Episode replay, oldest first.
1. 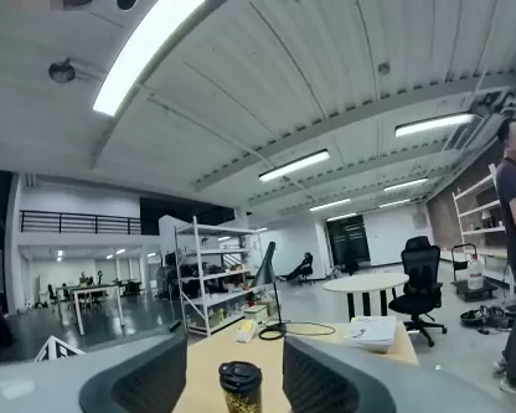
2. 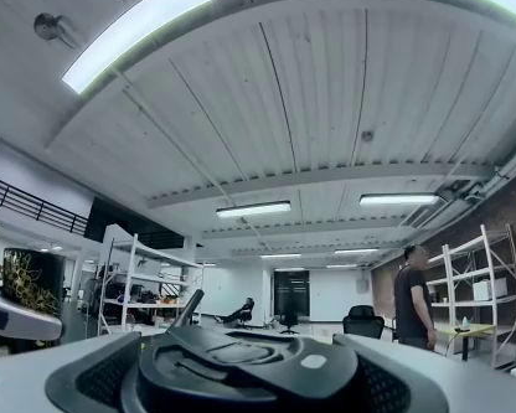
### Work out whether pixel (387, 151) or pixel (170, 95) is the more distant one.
pixel (387, 151)

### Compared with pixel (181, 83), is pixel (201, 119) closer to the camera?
no

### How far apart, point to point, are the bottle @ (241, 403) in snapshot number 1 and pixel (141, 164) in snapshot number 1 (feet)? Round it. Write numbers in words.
ten feet

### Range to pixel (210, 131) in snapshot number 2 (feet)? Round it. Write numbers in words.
six feet

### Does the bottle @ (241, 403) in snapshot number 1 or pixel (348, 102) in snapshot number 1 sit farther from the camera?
pixel (348, 102) in snapshot number 1

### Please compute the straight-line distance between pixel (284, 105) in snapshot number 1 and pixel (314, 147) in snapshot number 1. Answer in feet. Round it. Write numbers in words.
four feet

